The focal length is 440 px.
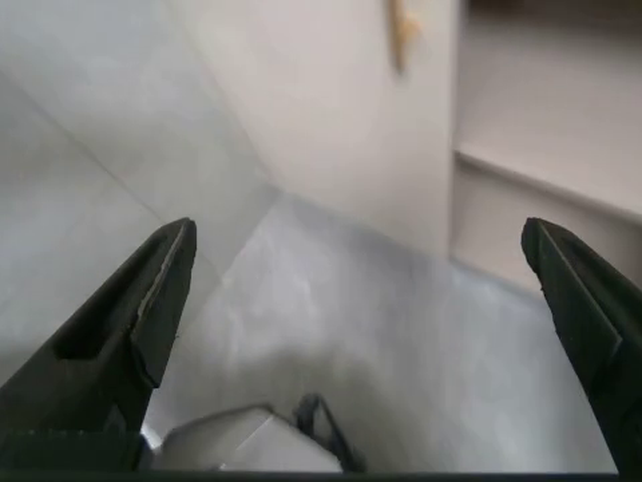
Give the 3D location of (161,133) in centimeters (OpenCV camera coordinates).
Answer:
(-25.7, -17.3, 70.9)

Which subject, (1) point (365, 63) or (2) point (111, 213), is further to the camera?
(2) point (111, 213)

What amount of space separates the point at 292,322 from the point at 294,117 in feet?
1.528

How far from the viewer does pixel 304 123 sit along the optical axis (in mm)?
609

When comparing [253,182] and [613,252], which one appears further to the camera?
[253,182]

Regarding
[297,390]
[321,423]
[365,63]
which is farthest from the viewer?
[297,390]

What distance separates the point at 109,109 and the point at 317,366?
0.582 m

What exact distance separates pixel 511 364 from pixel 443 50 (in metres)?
0.627

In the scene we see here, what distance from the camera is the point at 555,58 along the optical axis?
0.506 m

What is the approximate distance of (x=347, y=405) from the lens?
2.720 feet

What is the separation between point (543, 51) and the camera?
512mm

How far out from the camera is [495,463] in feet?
2.359

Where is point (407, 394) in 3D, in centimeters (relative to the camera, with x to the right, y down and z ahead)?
(16.0, 28.5, 81.1)

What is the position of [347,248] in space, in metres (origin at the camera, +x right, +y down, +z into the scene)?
(0.057, 0.017, 0.965)

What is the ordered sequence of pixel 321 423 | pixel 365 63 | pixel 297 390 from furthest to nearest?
1. pixel 297 390
2. pixel 321 423
3. pixel 365 63

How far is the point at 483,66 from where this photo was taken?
1.748 feet

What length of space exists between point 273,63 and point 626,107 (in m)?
0.403

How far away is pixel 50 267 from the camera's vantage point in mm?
655

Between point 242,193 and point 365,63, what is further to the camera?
point 242,193

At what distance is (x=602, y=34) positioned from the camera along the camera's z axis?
1.626ft

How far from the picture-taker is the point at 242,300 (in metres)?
0.968

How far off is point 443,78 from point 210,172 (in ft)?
1.774

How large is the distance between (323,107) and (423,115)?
0.477ft
